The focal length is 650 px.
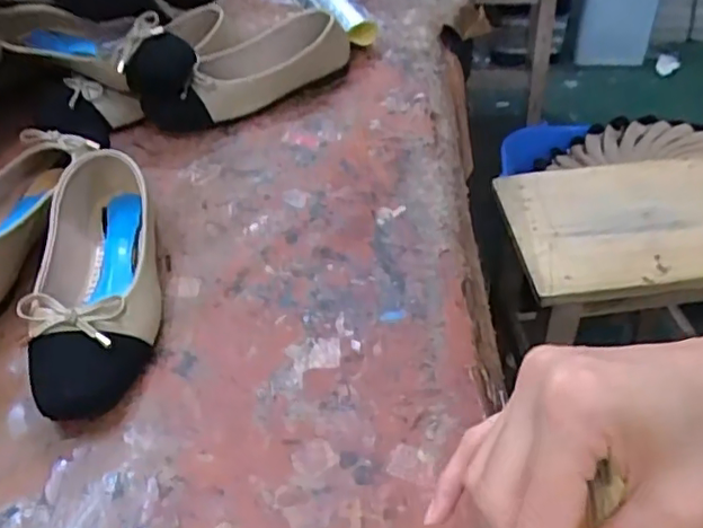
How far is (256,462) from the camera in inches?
16.20

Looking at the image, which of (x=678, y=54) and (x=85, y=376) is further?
(x=678, y=54)

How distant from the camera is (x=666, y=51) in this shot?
189.9 centimetres

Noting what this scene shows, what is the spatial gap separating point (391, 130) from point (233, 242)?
0.708 ft

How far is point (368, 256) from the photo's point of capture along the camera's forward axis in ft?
1.75

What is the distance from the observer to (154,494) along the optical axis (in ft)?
1.31

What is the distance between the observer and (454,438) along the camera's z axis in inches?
15.93

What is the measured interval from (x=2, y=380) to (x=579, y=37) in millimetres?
1724

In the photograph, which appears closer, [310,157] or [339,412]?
[339,412]

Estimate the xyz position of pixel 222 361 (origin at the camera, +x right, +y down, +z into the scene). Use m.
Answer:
(-0.092, 0.070, 0.468)

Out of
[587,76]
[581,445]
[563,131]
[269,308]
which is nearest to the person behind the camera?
[581,445]

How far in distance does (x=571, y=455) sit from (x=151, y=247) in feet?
1.38

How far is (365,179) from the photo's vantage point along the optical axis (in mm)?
606

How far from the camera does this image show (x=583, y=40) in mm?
1787

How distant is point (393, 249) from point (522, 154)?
0.90 m

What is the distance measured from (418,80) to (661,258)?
365mm

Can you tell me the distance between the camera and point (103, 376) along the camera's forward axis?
43.4cm

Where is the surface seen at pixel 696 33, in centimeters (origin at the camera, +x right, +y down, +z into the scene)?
(104.0, -69.4, 192.2)

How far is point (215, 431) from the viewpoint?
0.43 meters

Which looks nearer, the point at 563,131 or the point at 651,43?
the point at 563,131

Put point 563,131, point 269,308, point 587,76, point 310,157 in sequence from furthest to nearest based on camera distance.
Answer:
1. point 587,76
2. point 563,131
3. point 310,157
4. point 269,308

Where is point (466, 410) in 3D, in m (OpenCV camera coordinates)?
(0.075, 0.095, 0.418)

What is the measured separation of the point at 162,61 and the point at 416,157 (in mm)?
267
